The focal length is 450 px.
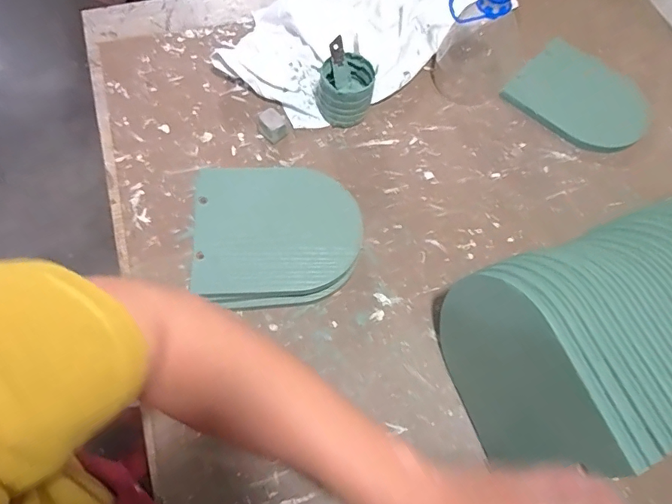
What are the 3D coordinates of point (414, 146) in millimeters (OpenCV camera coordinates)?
(99, -134, 568)

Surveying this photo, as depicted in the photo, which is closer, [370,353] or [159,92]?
[370,353]

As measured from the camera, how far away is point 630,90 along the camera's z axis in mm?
629

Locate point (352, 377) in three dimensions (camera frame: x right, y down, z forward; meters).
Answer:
(0.016, 0.124, 0.445)

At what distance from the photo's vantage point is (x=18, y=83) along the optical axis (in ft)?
6.441

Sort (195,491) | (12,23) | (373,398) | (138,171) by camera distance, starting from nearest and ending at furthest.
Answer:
(195,491) → (373,398) → (138,171) → (12,23)

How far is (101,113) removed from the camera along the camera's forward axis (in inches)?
22.53

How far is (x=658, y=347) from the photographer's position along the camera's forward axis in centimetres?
34.4

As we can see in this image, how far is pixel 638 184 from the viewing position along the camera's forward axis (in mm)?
554

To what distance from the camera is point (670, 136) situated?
1.947ft

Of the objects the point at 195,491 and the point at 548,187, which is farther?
the point at 548,187

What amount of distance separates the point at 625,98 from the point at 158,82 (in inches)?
25.12

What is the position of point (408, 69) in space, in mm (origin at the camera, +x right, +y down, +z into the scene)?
(96, -240, 590)

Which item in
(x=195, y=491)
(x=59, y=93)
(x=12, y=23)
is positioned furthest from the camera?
(x=12, y=23)

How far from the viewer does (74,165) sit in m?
1.782

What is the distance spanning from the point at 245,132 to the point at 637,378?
474 mm

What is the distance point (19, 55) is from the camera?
2.008 meters

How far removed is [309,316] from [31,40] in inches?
91.25

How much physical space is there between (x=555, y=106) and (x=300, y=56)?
1.139ft

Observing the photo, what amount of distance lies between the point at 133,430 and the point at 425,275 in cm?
35.9

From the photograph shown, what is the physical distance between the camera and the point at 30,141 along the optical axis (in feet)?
5.999

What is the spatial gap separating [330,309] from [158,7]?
528mm

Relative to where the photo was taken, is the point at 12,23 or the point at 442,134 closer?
the point at 442,134
